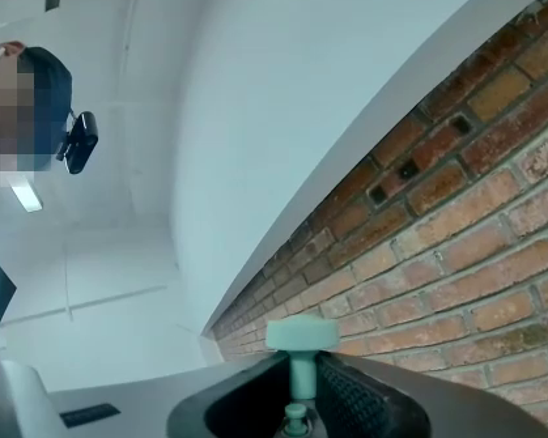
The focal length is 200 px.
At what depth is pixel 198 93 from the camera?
38.10 inches

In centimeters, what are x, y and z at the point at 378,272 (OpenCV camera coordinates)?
(22.1, 10.9, 36.9)

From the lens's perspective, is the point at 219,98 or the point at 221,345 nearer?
the point at 219,98

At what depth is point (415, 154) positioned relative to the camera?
301 millimetres

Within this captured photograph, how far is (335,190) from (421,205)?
0.678 feet

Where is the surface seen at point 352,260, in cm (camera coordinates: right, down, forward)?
(18.2, 9.4, 42.7)

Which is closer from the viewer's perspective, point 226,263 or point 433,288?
point 433,288

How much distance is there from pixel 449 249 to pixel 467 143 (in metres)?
0.178

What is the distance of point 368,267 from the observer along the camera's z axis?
1.282 ft

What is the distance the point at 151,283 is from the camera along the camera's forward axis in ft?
7.334

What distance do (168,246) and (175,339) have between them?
4.008 feet

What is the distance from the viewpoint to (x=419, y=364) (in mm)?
268

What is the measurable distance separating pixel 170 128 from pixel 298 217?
6.300 ft

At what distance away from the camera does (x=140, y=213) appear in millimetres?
2556

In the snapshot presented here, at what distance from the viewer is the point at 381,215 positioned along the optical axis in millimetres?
364

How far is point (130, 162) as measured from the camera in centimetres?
190.7

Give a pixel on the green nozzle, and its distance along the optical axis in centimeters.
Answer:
[302,337], 8.5 centimeters

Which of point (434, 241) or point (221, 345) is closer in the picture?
point (434, 241)
